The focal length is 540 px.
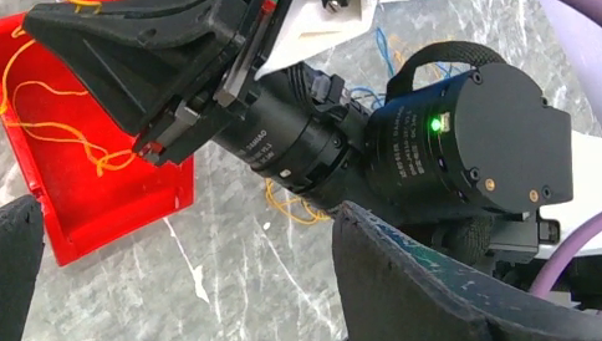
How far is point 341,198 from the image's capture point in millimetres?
262

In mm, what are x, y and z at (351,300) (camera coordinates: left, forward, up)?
(-11, 132, -31)

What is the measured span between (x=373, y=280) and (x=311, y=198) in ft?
0.498

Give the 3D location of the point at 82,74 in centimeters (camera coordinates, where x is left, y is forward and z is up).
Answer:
(11.0, 25.7, 4.9)

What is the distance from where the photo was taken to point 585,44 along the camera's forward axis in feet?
2.618

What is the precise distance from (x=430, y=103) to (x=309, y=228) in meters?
0.334

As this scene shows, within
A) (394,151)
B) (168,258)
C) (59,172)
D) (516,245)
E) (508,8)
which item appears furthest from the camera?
(508,8)

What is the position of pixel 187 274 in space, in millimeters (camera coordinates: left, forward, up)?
(101, 466, -91)

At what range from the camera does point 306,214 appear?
537 millimetres

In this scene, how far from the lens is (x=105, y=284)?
0.428 meters

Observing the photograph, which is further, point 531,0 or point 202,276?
point 531,0

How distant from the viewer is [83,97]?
436 millimetres

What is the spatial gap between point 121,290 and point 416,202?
293 mm

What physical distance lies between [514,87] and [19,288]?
18.4cm

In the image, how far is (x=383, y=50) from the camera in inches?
24.35

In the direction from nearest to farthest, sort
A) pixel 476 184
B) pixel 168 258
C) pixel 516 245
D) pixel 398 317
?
pixel 398 317 < pixel 476 184 < pixel 516 245 < pixel 168 258

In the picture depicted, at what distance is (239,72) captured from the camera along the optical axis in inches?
8.10

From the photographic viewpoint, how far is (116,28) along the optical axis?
23.0 centimetres

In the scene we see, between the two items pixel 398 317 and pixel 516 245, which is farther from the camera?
pixel 516 245

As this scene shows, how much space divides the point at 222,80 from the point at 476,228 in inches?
5.48

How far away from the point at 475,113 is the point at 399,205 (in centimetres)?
5.9

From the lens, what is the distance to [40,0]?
0.429m

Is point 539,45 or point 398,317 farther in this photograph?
point 539,45
